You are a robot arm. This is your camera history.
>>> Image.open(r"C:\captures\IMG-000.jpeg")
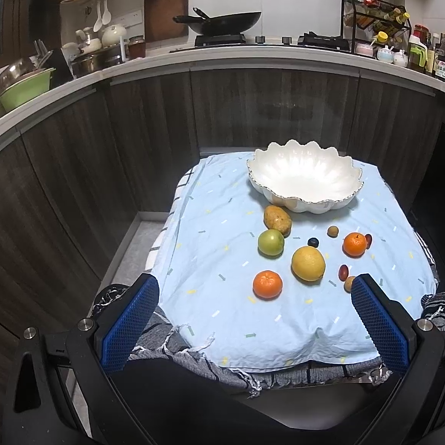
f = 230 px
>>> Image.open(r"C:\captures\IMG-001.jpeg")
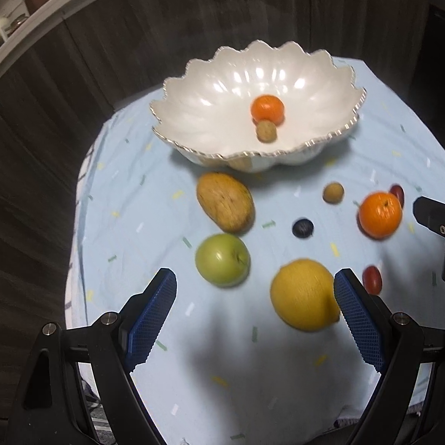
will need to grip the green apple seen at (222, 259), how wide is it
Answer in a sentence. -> The breadth of the green apple seen at (222, 259) is about 4.9 cm.
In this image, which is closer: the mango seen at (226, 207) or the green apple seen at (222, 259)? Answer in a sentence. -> In this photo, of the mango seen at (226, 207) and the green apple seen at (222, 259), the one closer to the camera is the green apple.
